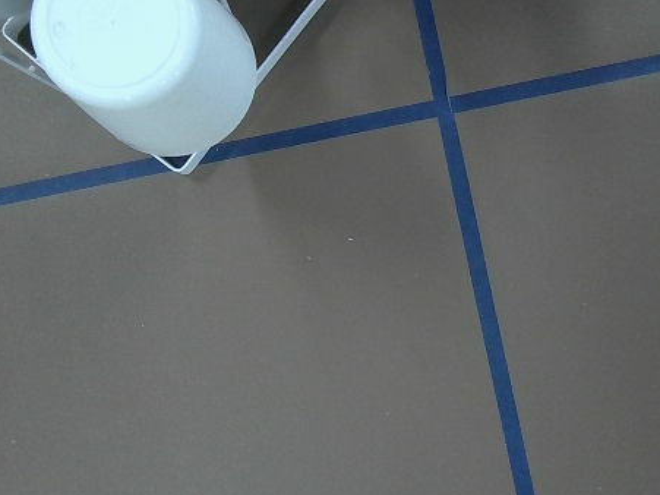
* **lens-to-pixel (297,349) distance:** 39 centimetres
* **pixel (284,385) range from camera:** 39 centimetres
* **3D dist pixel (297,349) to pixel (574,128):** 20 centimetres
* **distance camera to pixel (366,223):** 39 centimetres
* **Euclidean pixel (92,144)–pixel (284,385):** 18 centimetres
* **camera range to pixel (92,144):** 40 centimetres
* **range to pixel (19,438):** 40 centimetres
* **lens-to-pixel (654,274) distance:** 37 centimetres
